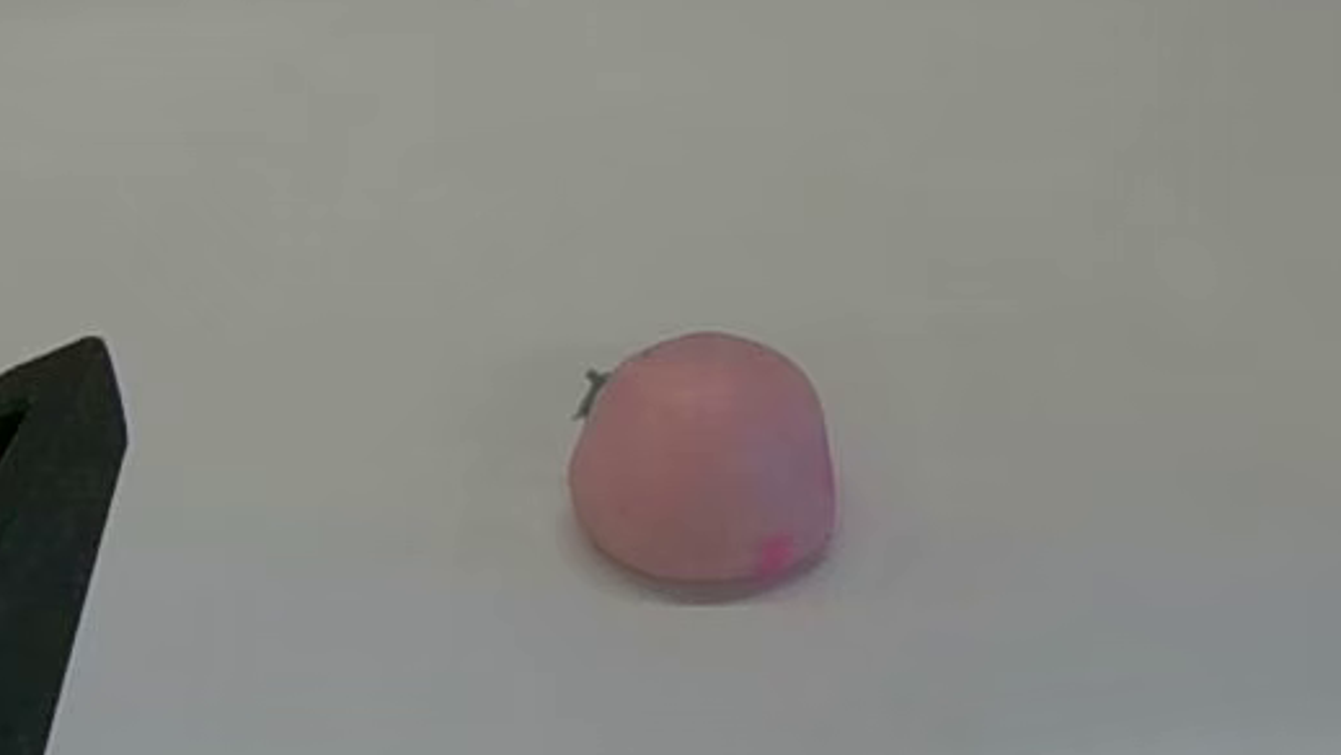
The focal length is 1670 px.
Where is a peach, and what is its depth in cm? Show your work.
Pixel: (701, 456)
Edges: (569, 491), (831, 444)
Size in pixels = √((831 - 569)² + (491 - 444)²) = 266 px
True size ≈ 6.3 cm
Depth = focal length × true size / size in pixels = 1670 × 6.3 / 266 = 39.6 cm
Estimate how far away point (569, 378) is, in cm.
47.6
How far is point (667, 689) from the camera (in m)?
0.38
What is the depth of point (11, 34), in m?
0.67
